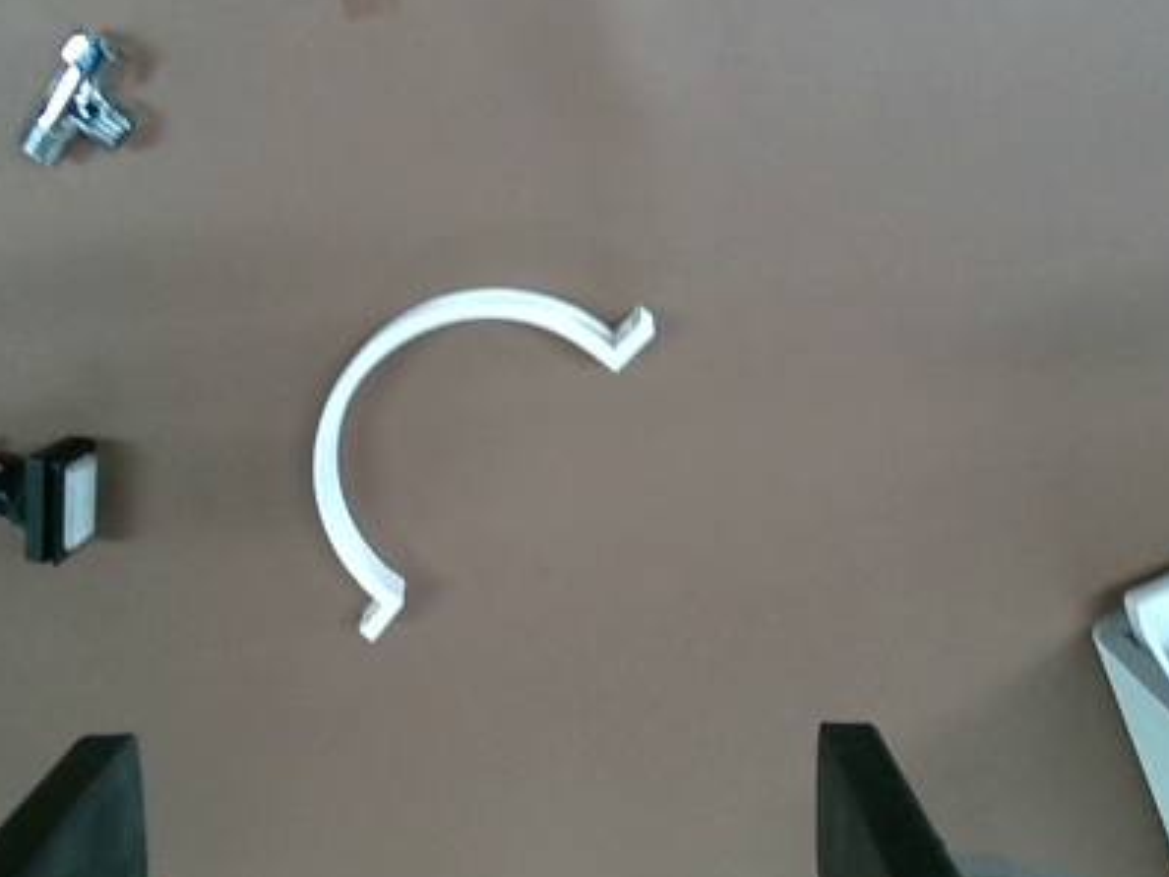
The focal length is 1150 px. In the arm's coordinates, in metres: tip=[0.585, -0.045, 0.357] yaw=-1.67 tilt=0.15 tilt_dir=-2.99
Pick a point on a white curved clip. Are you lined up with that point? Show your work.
White curved clip: pixel (485, 305)
Where the gripper would land: (504, 272)
Error right in the image ≈ -0.008 m
Error up in the image ≈ -0.012 m
Image right, in the arm's axes = (cos(yaw), sin(yaw)) = (cos(-1.67), sin(-1.67)) = (-0.099, -0.995)
Image up, in the arm's axes = (-sin(yaw), cos(yaw)) = (0.995, -0.099)
Move = error right * image right + error up * image up = -0.008 * (-0.099, -0.995) + (-0.012) * (0.995, -0.099) = (-0.011, 0.009) m
New position = tip + move = (0.585, -0.045) + (-0.011, 0.009) = (0.574, -0.036) m
Length of the move = sqrt((-0.011)^2 + 0.009^2) = 0.014 m
Lined up (within 0.02 m)? 0.014 < 0.02, so yes
